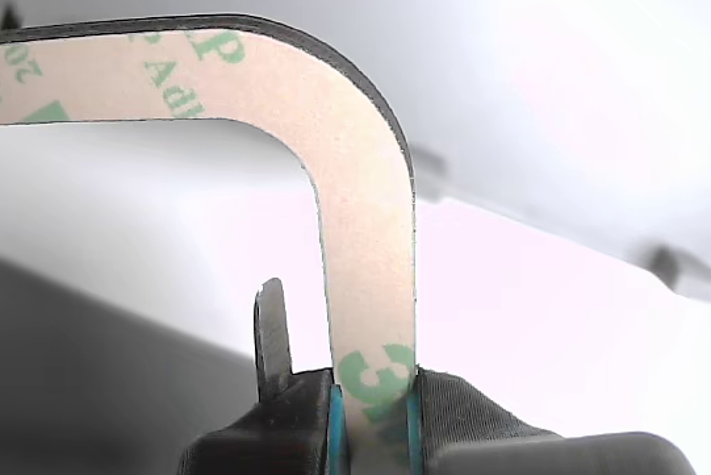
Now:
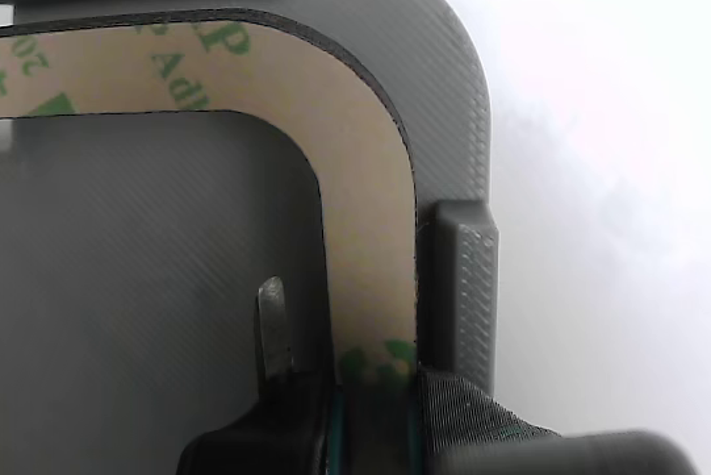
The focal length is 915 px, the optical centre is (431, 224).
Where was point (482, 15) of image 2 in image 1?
out of view
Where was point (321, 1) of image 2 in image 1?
out of view
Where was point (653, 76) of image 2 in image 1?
out of view
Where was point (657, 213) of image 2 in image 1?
out of view
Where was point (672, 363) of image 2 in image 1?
out of view
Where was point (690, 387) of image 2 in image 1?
out of view
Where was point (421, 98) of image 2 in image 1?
out of view
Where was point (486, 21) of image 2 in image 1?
out of view
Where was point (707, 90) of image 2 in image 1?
out of view
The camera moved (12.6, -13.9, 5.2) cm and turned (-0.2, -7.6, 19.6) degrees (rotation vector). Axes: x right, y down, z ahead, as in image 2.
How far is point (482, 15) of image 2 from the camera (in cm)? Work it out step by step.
Same point in image 1: out of view, so can't triangulate
Estimated depth ≈ 19.5 cm
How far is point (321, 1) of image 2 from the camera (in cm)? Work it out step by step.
Same point in image 1: out of view, so can't triangulate
Estimated depth ≈ 14.3 cm
